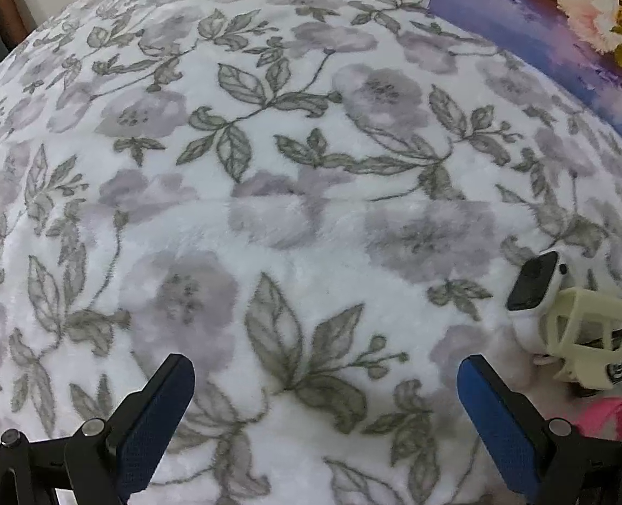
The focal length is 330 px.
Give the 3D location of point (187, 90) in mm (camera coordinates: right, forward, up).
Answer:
(-89, 206, 116)

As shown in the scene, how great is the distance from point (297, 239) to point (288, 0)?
258mm

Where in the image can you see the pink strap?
[601, 416]

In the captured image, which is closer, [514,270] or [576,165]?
[514,270]

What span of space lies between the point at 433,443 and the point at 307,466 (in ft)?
0.203

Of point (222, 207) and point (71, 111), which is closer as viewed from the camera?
point (222, 207)

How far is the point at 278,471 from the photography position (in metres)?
0.129

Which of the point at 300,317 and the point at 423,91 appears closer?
the point at 300,317

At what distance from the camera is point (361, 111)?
20.1 cm

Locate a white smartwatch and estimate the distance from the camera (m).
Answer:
(536, 280), 0.145 m

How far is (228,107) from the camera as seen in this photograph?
0.200 m

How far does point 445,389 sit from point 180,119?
224mm

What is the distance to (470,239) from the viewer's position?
170mm

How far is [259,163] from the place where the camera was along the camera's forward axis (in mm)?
184

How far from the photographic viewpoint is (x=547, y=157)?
0.199m

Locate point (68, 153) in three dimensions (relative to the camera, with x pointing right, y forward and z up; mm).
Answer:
(-174, 185, 73)

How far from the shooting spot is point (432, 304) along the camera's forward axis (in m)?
0.159

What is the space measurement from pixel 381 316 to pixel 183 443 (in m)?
0.115

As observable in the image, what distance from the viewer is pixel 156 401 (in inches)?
3.29
